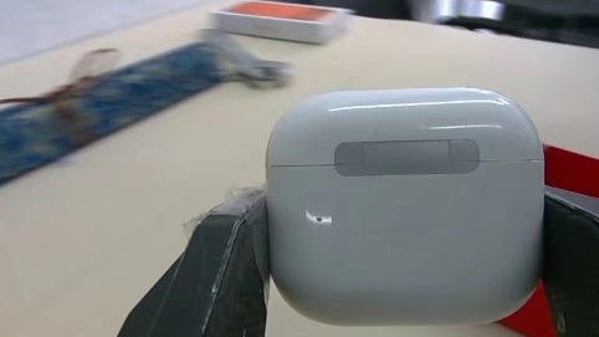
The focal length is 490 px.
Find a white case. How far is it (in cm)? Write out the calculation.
Location: (406, 192)
Edge pixels: (269, 209), (542, 204)
Apparent span = √((542 - 269)² + (209 - 204)²) = 273 px
Actual span ≈ 5.1 cm
Distance from the camera = focal length · actual span / apparent span = 490 · 5.1 / 273 = 9.2 cm
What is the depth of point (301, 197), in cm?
9.2
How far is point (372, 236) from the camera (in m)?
0.090
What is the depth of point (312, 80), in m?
0.565
